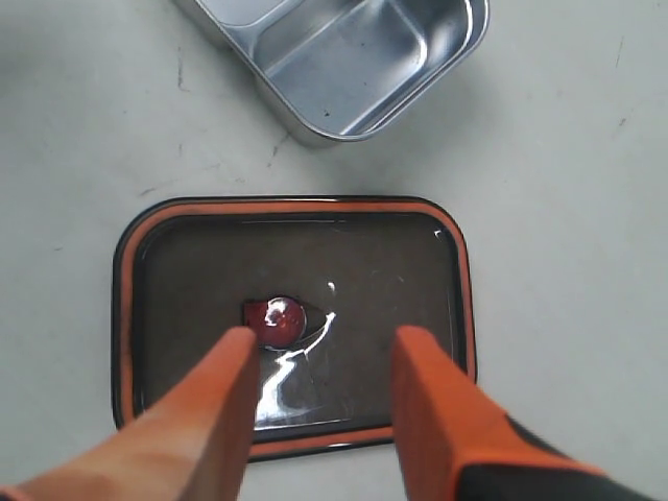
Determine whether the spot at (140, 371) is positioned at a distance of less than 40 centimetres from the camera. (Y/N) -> Y
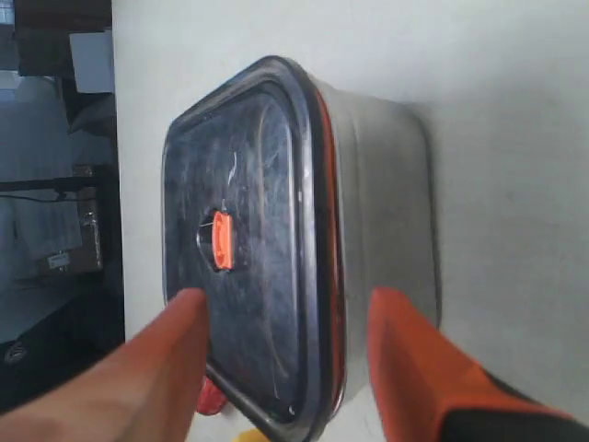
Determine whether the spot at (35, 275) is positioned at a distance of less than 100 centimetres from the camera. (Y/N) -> N
